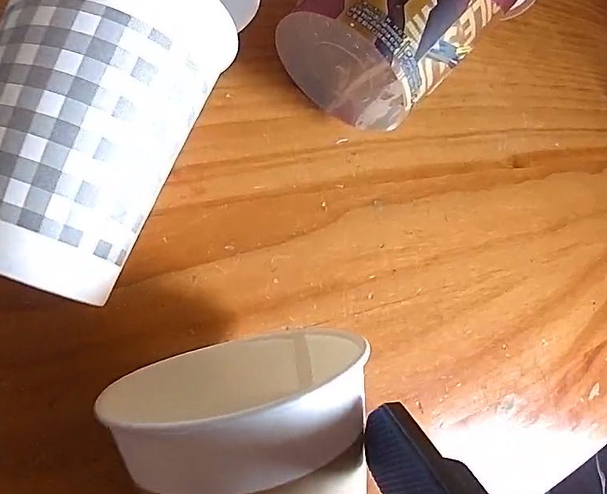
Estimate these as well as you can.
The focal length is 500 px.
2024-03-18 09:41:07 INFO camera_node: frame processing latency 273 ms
(1) Depth reading at pixel x=279, y=349, in cm? Format: JSON
Solution: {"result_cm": 12.8}
(2) 25 centimetres — is pixel x=436, y=284 closer than that to the camera? Format: JSON
Solution: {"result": true}
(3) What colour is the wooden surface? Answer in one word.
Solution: Brown
(4) Find the distance between the spot at x=252, y=482 and the camera. Answer in cm. Format: JSON
Solution: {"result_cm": 9.3}
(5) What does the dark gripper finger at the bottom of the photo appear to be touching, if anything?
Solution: It appears to be touching the side of a white paper cup.
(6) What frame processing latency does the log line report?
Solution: The log line reports a frame processing latency of 273 ms.
(7) Which has more distance from the camera: pixel x=526, y=91 or pixel x=299, y=300? Format: JSON
Solution: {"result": "pixel x=526, y=91"}
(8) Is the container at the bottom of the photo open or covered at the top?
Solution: It is open at the top, with nothing covering it.
